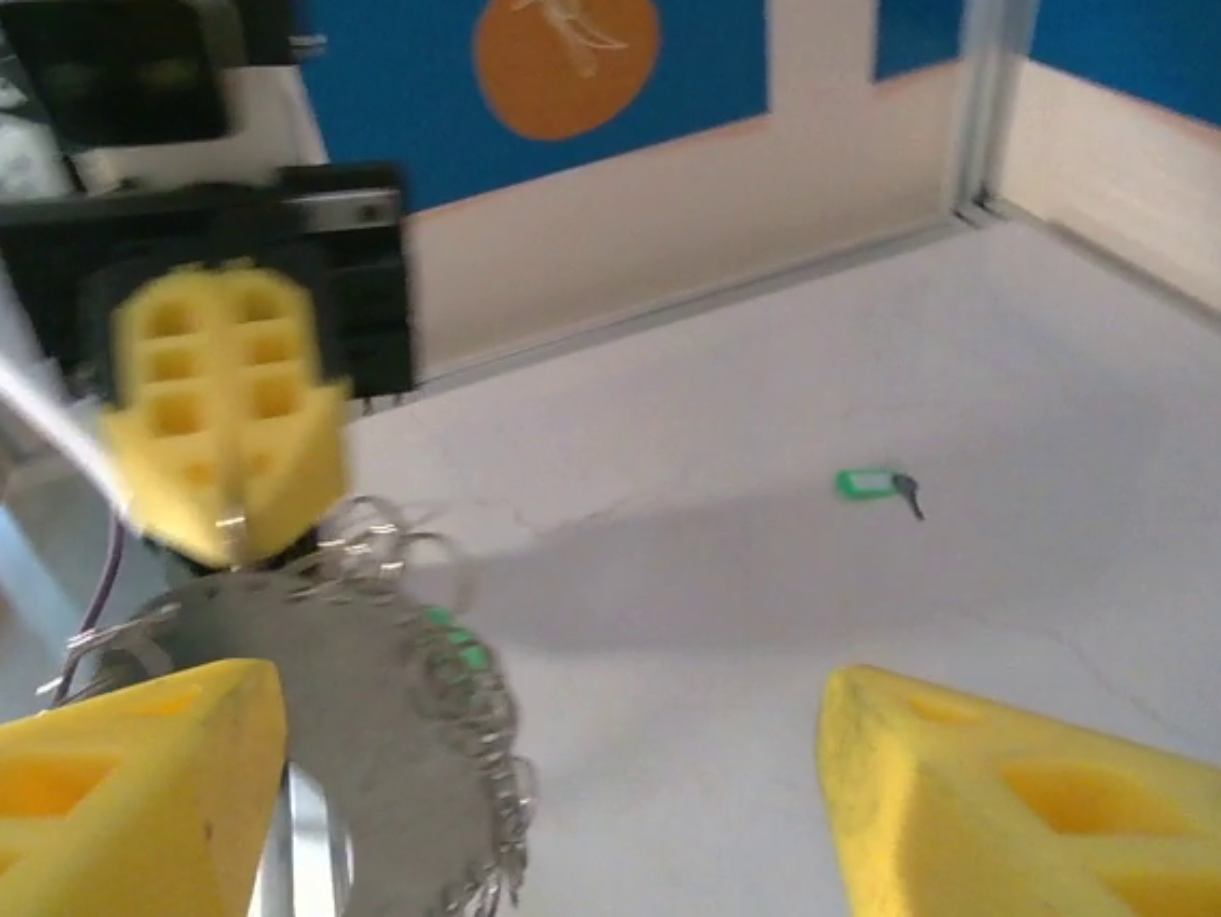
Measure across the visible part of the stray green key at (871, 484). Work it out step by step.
Actual span ≈ 5.7 cm
Edges: (835, 474), (918, 497)
Span in the image = √((918 − 835)² + (497 − 474)²) = 86 px
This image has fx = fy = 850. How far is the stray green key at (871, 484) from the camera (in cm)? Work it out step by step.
Distance = focal length × actual span / span in the image = 850 × 5.7 / 86 = 56.3 cm
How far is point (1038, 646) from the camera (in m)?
0.482
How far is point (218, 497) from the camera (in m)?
0.168
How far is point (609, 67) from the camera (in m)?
0.739
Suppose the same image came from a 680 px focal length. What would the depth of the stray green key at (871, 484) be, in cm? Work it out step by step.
Distance = focal length × actual span / span in the image = 680 × 5.7 / 86 = 45.1 cm
